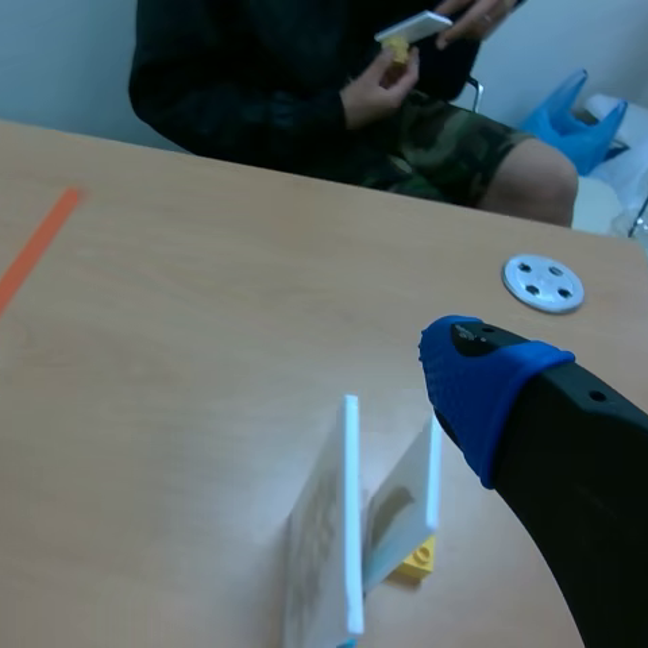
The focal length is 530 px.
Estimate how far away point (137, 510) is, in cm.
35.1
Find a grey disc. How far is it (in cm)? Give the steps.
Position in the image: (543, 282)
Edge pixels: (502, 270), (584, 297)
Span in pixels = √((584 − 502)² + (297 − 270)²) = 86 px
Physical span ≈ 8.0 cm
Distance from the camera = focal length × physical span / span in pixels = 530 × 8.0 / 86 = 49.3 cm
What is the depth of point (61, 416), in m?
0.388
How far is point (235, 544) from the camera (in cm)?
34.5
